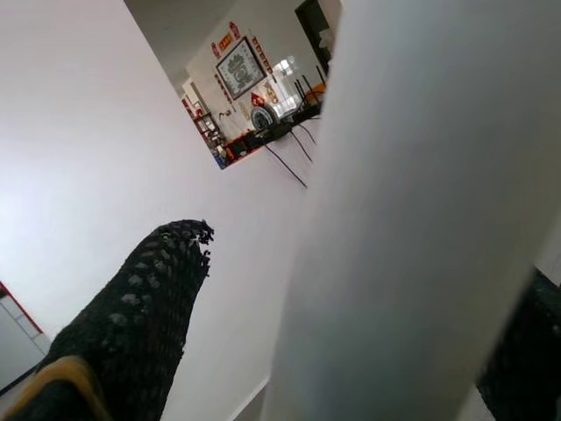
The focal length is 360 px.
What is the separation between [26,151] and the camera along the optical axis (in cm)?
76.1

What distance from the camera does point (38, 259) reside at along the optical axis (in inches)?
30.62

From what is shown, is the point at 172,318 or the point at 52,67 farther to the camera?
the point at 52,67

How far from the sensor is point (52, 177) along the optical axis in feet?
2.58

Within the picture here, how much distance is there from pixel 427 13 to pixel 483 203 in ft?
0.10

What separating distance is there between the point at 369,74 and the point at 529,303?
0.05 meters

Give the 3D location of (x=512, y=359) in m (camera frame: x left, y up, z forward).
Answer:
(-0.044, -0.029, 0.068)

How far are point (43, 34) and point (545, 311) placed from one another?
100.4 centimetres

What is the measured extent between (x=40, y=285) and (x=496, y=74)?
948 millimetres

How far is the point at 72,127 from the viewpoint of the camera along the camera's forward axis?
80.4 centimetres

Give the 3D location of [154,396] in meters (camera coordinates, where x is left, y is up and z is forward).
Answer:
(0.023, -0.034, 0.064)

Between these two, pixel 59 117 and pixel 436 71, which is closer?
pixel 436 71

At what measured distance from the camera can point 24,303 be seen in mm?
773

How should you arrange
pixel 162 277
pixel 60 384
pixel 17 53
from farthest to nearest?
pixel 17 53 → pixel 162 277 → pixel 60 384

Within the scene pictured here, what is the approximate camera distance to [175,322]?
0.07 m

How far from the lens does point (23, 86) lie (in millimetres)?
755

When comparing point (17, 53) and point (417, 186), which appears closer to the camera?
point (417, 186)

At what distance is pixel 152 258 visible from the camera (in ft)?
0.24

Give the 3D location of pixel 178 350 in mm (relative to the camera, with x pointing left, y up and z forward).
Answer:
(22, -30, 74)

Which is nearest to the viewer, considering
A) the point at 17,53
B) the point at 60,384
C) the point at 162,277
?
the point at 60,384

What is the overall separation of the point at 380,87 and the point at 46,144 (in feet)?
2.99

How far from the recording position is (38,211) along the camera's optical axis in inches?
30.50
